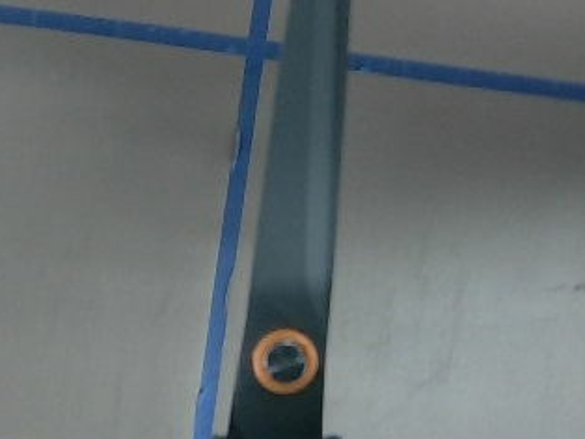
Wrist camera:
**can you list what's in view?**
dark blade-like tool, orange ring, screw, blue tape, grey surface

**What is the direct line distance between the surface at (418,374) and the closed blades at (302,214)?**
0.361 meters

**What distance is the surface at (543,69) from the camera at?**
0.475 meters

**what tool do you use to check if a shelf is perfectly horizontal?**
a spirit level

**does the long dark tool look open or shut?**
it looks shut.

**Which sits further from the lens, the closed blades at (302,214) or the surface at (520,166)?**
the surface at (520,166)

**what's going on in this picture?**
a long dark tool that looks like a pair of blades, with an orange ring around a screw, is held over a grey surface marked with crossing strips of blue tape.

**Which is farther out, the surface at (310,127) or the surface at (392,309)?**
the surface at (392,309)

